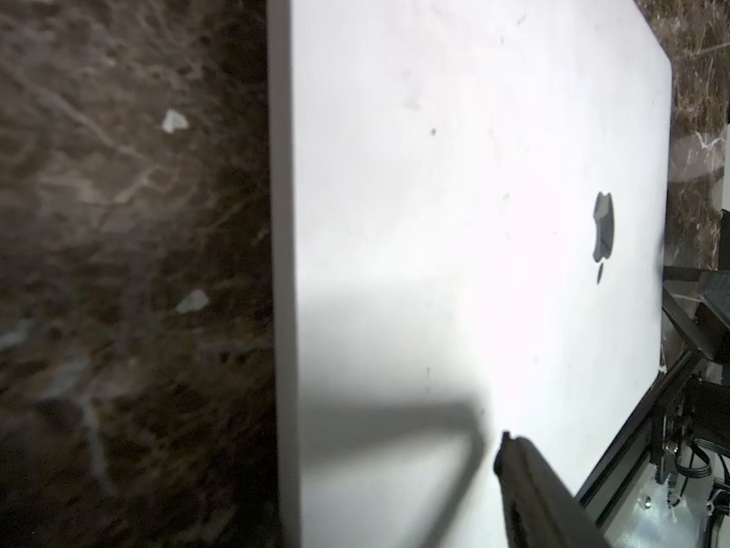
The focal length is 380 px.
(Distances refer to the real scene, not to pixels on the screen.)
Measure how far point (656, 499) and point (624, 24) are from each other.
37.5 cm

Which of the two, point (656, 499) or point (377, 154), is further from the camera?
Point (656, 499)

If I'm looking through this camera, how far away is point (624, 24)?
16.1 cm

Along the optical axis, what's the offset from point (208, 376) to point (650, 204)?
14.1 cm

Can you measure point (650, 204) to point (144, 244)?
27.5 cm

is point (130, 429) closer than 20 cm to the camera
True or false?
True

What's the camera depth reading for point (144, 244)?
7.3 cm

